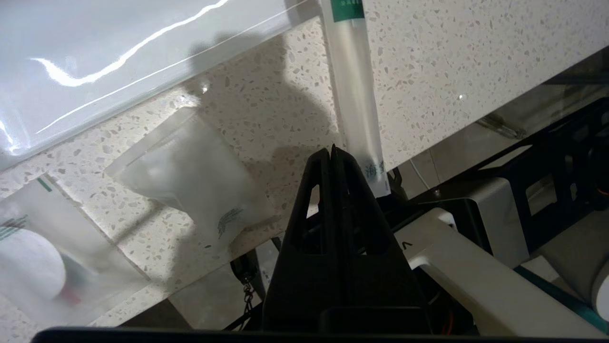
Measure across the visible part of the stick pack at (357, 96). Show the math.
Actual span ≈ 2.7 cm
Edge pixels: (336, 100), (374, 94)
Span in pixels = √((374 - 336)² + (100 - 94)²) = 38 px
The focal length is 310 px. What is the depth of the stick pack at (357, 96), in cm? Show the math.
Depth = focal length × actual span / span in pixels = 310 × 2.7 / 38 = 22.0 cm
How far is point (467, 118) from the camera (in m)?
0.258
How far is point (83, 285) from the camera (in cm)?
20.2
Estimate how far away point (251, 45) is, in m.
0.198
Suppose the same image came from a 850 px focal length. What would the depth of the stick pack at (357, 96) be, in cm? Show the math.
Depth = focal length × actual span / span in pixels = 850 × 2.7 / 38 = 60.4 cm
